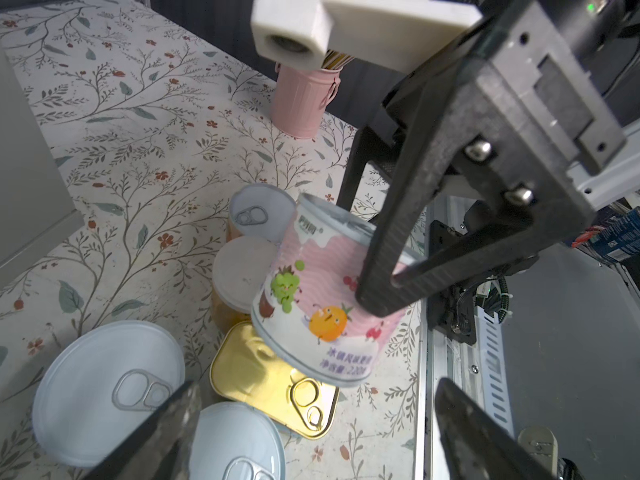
The estimated depth of pixel [536, 305] from the camera is 0.47 m.
The estimated depth of pixel [430, 261] from the camera is 0.11 m.
The estimated depth of pixel [626, 266] from the camera is 0.70 m.
The estimated depth of pixel [531, 362] from the camera is 0.39 m.
The estimated depth of pixel [263, 452] from the camera is 0.17 m.
